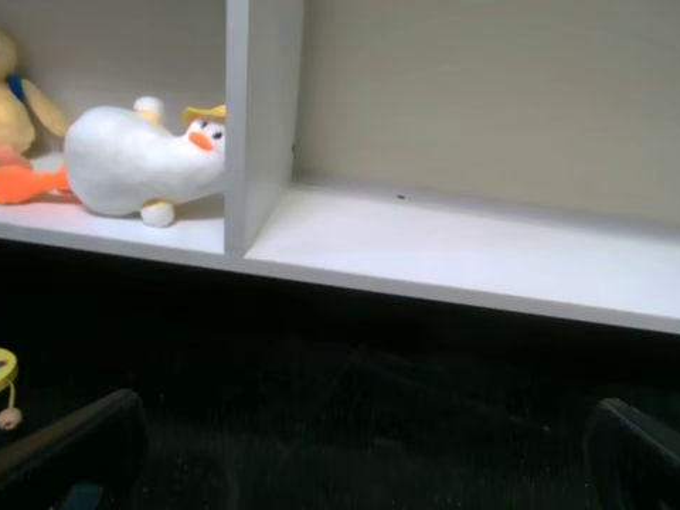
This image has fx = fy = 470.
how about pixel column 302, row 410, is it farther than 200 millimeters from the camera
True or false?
true

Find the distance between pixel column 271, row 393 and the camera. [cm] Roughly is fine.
roughly 33 centimeters

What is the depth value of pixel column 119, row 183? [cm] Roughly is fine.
roughly 33 centimeters

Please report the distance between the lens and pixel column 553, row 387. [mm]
roughly 359 millimeters

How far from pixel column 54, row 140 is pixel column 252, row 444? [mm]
roughly 337 millimeters

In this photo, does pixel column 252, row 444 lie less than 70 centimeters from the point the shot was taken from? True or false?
true

